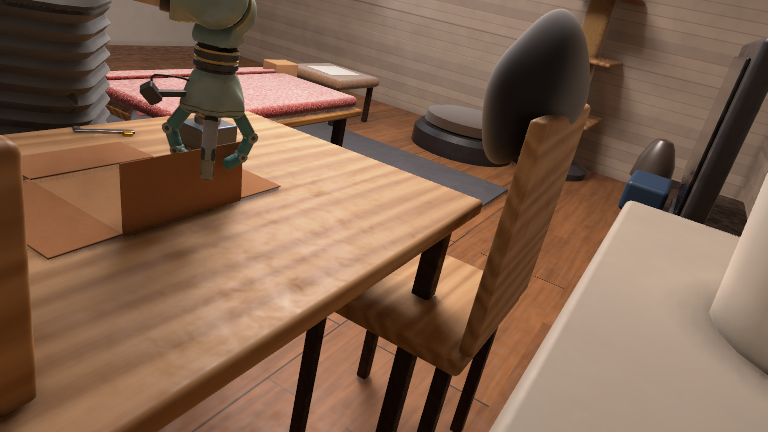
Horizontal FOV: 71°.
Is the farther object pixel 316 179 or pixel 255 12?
pixel 316 179

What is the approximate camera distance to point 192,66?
521.1 centimetres

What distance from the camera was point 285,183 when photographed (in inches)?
40.18

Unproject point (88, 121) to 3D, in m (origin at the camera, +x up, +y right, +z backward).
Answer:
(0.203, -0.635, -1.161)

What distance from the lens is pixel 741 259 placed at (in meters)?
0.443

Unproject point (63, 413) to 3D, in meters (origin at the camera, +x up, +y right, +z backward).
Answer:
(-0.166, -0.269, -0.454)

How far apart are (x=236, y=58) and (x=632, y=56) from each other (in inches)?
166.47

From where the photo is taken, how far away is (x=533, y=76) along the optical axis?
2.937 feet

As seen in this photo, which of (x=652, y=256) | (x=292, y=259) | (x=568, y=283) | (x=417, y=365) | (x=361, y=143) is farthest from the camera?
(x=361, y=143)

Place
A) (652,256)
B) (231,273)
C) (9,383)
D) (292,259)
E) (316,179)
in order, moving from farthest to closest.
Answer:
(316,179), (292,259), (231,273), (652,256), (9,383)

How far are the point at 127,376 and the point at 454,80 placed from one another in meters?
4.809

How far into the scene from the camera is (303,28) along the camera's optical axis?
225.16 inches

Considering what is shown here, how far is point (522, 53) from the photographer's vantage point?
915mm

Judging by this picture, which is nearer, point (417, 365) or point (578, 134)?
point (578, 134)

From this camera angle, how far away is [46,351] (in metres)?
0.513

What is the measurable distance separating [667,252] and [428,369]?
124.4 cm

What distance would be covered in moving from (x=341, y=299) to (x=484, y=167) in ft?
11.312

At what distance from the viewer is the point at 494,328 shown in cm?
113.7

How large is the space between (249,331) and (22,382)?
0.215 m

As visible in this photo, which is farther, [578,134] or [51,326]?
[578,134]

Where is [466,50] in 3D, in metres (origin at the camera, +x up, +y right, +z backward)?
(1.497, 0.746, -4.888)

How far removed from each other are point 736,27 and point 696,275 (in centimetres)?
419.8

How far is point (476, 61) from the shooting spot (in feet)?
15.966
